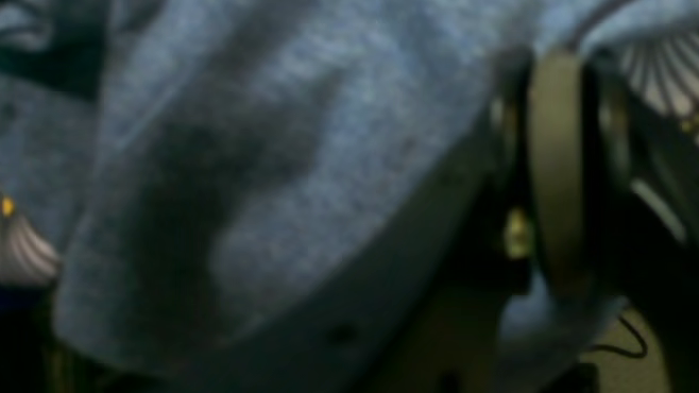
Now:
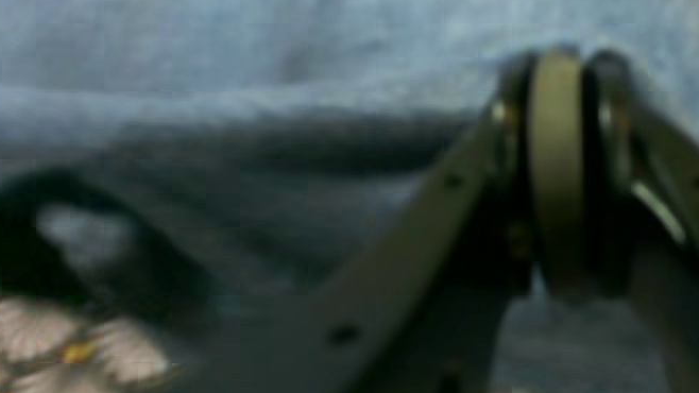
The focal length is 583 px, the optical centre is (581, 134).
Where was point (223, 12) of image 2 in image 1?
out of view
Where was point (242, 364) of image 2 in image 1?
on the gripper
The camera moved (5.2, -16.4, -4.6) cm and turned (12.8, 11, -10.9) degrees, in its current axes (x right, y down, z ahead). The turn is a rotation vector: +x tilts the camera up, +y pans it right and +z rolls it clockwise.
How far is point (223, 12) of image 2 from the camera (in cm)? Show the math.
Match in image 1: out of view, so can't triangulate
Estimated depth ≈ 21.8 cm
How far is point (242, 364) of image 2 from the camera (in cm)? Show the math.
Match in image 1: it moves with the camera, so can't triangulate
Estimated depth ≈ 5.3 cm
